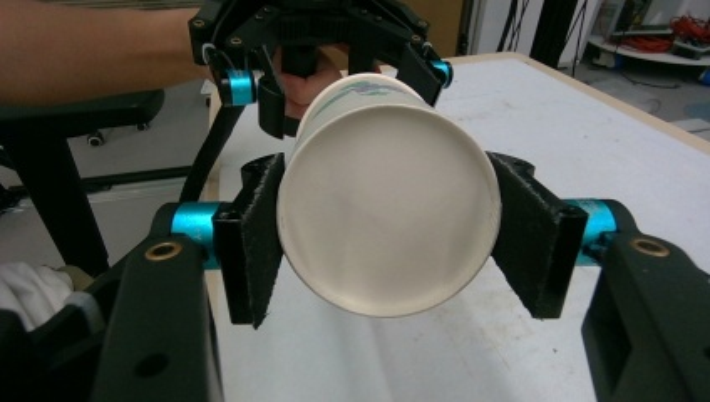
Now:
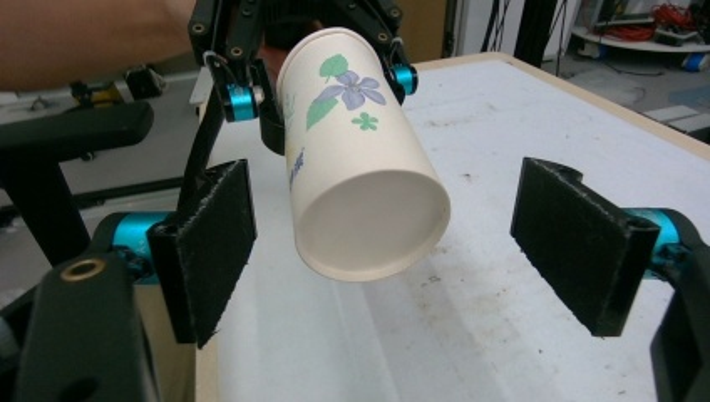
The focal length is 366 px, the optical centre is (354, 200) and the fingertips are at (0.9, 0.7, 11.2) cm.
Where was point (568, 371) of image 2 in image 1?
[583, 372]
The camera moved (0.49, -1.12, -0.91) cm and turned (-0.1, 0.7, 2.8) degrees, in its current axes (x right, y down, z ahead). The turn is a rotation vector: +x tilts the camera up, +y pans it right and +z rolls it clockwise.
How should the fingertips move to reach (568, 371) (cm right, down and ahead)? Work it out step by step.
Match in image 1: (583, 372)
Lens distortion: small
Without the rotation = (583, 372) rotated by (0.1, -0.7, -2.8) degrees = (585, 359)
Parallax in x = 585 − 568 = 17 px
Pixels from centre = 585 − 354 = 231 px
Depth = (focal length × move right − pixels from centre × move ahead) / parallax = (366 × 0.49 − 231 × (-0.91)) / 17 = (179.34 − (-210.21)) / 17 = 389.55 / 17 = 22.9 cm
Right of the camera = (x − centre x) × depth / focal length = (568 − 354) × 22.9 / 366 = 13.4 cm
Down from the camera = (y − centre y) × depth / focal length = (371 − 200) × 22.9 / 366 = 10.7 cm
Offset = (right, down, depth) − fingertips = (13.4, 10.7, 22.9) − (0.9, 0.7, 11.2) = (12.5, 10.0, 11.7) cm
Between the fingers? no
